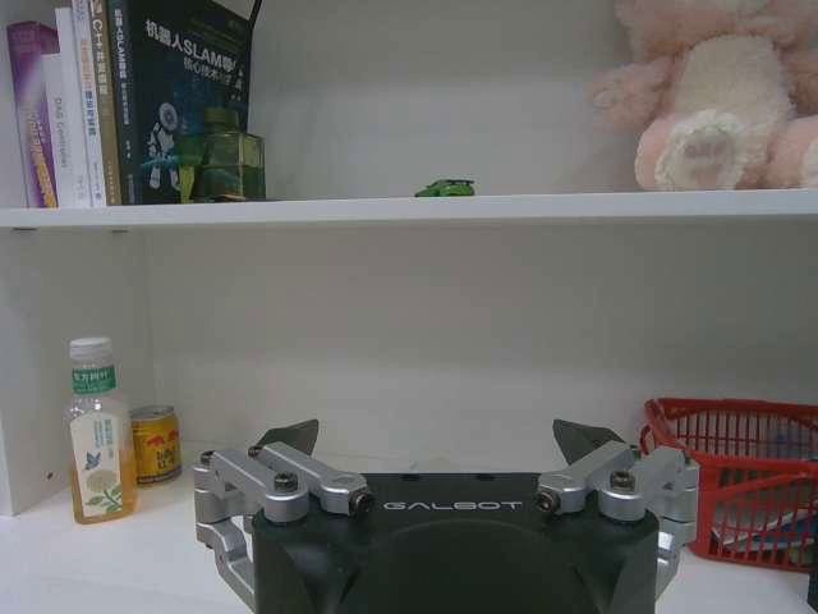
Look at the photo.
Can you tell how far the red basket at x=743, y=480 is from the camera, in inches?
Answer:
roughly 17.7 inches
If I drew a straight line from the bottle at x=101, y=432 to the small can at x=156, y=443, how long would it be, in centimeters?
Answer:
roughly 9.3 centimeters
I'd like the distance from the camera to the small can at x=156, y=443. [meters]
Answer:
roughly 0.631 meters
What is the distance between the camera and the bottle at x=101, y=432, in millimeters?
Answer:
roughly 546 millimeters
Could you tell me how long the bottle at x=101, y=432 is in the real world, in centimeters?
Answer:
roughly 20.6 centimeters
